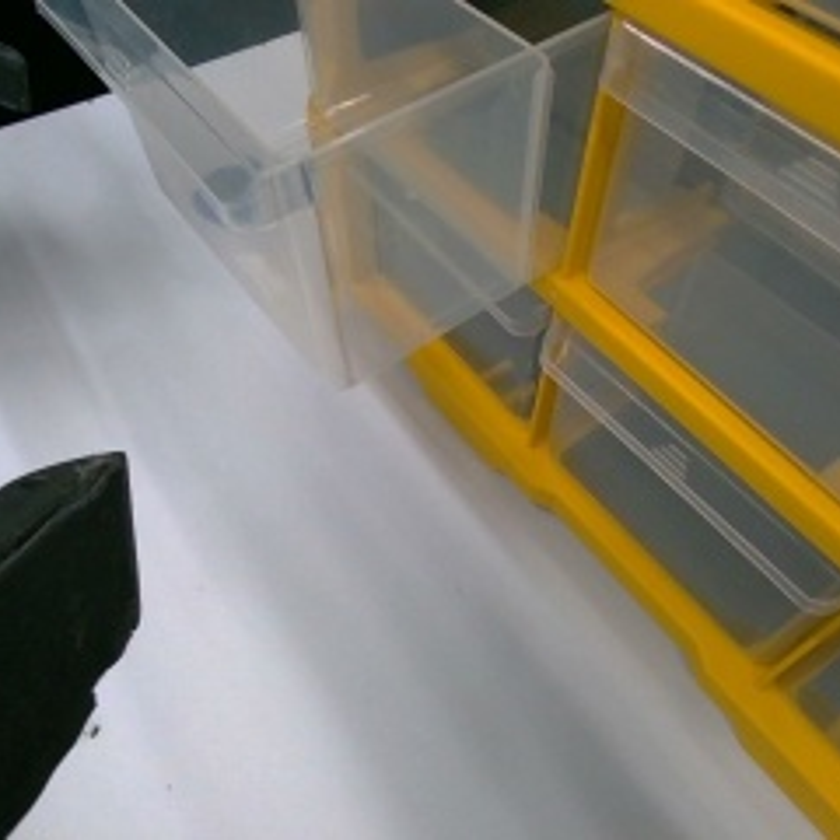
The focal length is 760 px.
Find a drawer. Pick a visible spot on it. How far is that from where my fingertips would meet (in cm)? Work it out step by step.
Where the fingertips would meet: at (489, 464), depth: about 11.2 cm
Drawer: at (754, 596), depth: about 24.8 cm
Ahead = object depth - fingertip depth = 24.8 - 11.2 = 13.6 cm
Right of the fingertips: about 9.7 cm
Down from the fingertips: about 5.1 cm
Distance = sqrt(ahead^2 + right^2 + down^2) = sqrt(13.6^2 + 9.7^2 + 5.1^2) = 17.5 cm
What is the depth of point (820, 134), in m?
0.143
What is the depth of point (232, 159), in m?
0.147
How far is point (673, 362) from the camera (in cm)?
22.2
